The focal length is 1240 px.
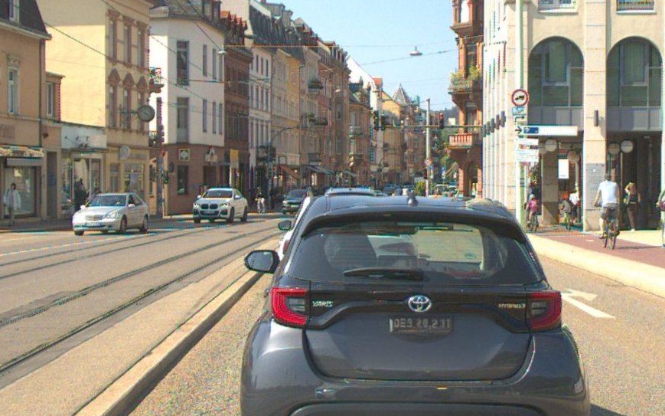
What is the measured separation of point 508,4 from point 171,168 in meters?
32.9

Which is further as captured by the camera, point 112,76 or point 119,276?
point 112,76

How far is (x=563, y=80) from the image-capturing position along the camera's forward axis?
44994 millimetres

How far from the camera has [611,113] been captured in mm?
44863

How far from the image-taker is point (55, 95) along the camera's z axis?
6031cm

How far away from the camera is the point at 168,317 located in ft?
46.0

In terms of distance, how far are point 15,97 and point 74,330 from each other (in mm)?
43960

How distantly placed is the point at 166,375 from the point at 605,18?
36995 mm

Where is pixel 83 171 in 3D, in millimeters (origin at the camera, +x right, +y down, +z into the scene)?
(-13433, -1901, 67063)

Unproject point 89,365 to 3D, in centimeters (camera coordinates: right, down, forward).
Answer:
(-199, 124, 1025)

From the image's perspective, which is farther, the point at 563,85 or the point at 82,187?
the point at 82,187

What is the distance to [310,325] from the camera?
5968mm

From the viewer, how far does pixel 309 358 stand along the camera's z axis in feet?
19.4

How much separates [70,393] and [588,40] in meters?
38.2

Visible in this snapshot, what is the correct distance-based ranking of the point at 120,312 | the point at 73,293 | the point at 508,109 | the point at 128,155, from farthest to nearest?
the point at 128,155 > the point at 508,109 > the point at 73,293 > the point at 120,312

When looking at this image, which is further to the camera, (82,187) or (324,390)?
(82,187)

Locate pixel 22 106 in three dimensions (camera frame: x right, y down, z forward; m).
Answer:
(-13.83, -4.31, 55.76)

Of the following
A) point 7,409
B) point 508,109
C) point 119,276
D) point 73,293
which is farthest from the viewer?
point 508,109

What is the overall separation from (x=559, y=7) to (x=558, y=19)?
0.51m

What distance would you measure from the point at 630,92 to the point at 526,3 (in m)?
4.91

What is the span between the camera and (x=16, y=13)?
181ft

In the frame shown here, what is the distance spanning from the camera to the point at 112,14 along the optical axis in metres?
67.5

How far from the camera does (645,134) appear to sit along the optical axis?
49.6 metres
